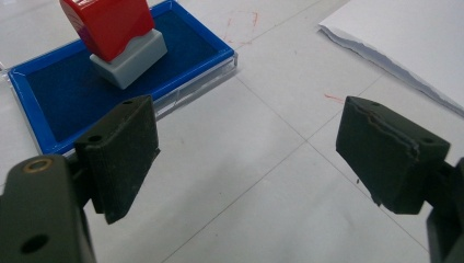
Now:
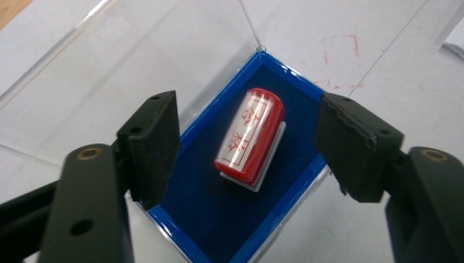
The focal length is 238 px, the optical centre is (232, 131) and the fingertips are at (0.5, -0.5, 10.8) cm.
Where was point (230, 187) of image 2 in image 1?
[101, 83]
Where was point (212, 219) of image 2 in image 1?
[72, 104]
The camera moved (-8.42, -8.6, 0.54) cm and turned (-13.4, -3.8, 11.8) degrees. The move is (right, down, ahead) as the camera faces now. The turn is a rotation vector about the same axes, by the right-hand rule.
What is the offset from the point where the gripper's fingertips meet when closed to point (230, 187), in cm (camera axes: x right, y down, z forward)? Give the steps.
Match in image 1: (101, 83)
Lens distortion: small
Without the rotation = (101, 83) rotated by (13.4, 3.8, -11.8) degrees = (100, 53)
Shift in y = 53 - 187 = -134 px
Pixels from centre = 53 - 131 = -78 px
Depth = (focal length * move down - pixels from centre * move ahead) / shift = (238 * (-8.6) - (-78) * 0.54) / (-134) = (-2046.8 - (-42.12)) / (-134) = -2004.68 / (-134) = 15.0 cm
Right of the camera = (x - centre x) * depth / focal length = (230 - 232) * 15.0 / 238 = -0.1 cm
Down from the camera = (y - centre y) * depth / focal length = (187 - 131) * 15.0 / 238 = 3.5 cm
Offset = (right, down, depth) - fingertips = (-0.1, 3.5, 15.0) - (0.5, -0.5, 10.8) = (-0.6, 4.0, 4.2) cm
Between the fingers? no
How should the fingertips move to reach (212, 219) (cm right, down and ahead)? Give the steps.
Match in image 1: (72, 104)
Lens distortion: small
Without the rotation = (72, 104) rotated by (13.4, 3.8, -11.8) degrees = (81, 80)
Shift in y = 80 - 219 = -139 px
Pixels from centre = 80 - 131 = -51 px
Depth = (focal length * move down - pixels from centre * move ahead) / shift = (238 * (-8.6) - (-51) * 0.54) / (-139) = (-2046.8 - (-27.54)) / (-139) = -2019.26 / (-139) = 14.5 cm
Right of the camera = (x - centre x) * depth / focal length = (212 - 232) * 14.5 / 238 = -1.2 cm
Down from the camera = (y - centre y) * depth / focal length = (219 - 131) * 14.5 / 238 = 5.4 cm
Offset = (right, down, depth) - fingertips = (-1.2, 5.4, 14.5) - (0.5, -0.5, 10.8) = (-1.7, 5.9, 3.7) cm
Between the fingers? no
